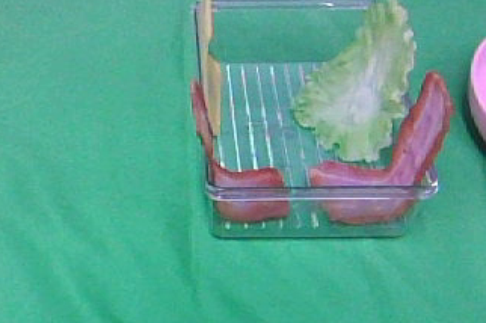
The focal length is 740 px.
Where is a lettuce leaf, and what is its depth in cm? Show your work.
Pixel: (359, 85)
Edge pixels: (318, 142), (414, 39)
Size in the image = √((414 - 318)² + (142 - 39)²) = 141 px
Physical size ≈ 8.9 cm
Distance = focal length × physical size / size in the image = 740 × 8.9 / 141 = 46.7 cm
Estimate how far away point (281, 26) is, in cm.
59.5
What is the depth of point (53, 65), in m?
0.568
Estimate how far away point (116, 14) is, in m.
0.612
